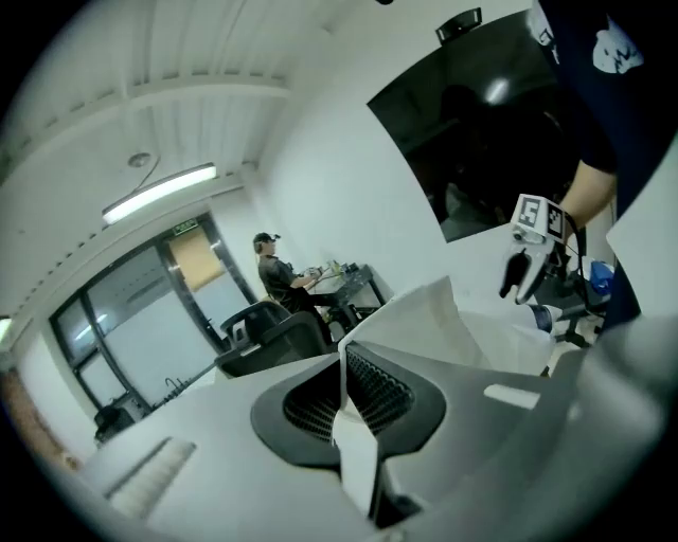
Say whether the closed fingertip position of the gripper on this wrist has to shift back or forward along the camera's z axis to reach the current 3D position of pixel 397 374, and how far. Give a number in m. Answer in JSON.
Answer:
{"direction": "back", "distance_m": 0.042}

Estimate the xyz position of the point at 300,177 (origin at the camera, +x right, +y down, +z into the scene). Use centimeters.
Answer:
(-44.6, -97.0, 158.9)

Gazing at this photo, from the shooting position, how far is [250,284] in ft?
6.973

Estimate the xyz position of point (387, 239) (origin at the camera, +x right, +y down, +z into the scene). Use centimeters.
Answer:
(39.0, -22.2, 131.6)

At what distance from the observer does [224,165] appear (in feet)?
5.703

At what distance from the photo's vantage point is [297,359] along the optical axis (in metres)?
0.666

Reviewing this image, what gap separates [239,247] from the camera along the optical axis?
6.823 feet

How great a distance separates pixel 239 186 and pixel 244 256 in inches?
43.99

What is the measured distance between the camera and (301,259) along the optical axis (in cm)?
231.2

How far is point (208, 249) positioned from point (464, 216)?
2948 millimetres

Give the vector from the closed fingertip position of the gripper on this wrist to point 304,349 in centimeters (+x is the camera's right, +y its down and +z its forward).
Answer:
(-17.0, 32.0, 54.2)

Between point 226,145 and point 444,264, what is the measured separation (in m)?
2.667

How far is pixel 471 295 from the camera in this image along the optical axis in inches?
40.76

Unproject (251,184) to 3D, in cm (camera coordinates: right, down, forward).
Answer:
(-132.2, -120.2, 203.5)

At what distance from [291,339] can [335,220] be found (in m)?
1.244

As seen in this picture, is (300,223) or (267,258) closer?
(267,258)

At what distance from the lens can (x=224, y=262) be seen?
216.5 cm

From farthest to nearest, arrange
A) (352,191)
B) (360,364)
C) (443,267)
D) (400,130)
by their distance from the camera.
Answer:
(352,191), (443,267), (400,130), (360,364)

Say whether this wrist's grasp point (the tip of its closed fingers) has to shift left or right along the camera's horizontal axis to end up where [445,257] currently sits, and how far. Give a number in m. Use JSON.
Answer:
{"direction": "right", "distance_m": 0.762}

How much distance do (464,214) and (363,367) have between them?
698mm

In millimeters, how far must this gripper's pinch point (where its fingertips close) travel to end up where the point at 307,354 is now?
679

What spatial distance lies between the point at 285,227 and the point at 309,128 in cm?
136.8

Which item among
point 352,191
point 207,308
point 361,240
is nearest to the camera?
point 352,191

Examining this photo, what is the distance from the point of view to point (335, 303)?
4.491ft

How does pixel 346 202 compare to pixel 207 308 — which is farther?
pixel 207 308

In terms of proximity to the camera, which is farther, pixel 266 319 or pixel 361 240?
pixel 361 240

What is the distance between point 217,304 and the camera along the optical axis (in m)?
2.014
